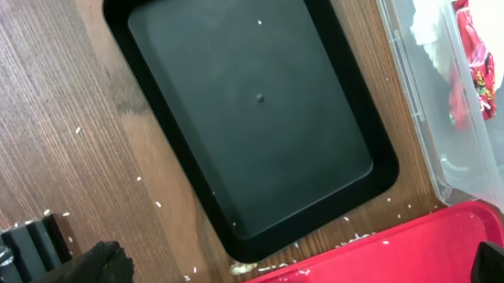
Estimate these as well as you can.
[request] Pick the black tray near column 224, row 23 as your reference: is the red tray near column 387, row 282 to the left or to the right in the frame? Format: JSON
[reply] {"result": "right"}
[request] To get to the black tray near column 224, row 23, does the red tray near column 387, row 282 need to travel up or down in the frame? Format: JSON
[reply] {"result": "up"}
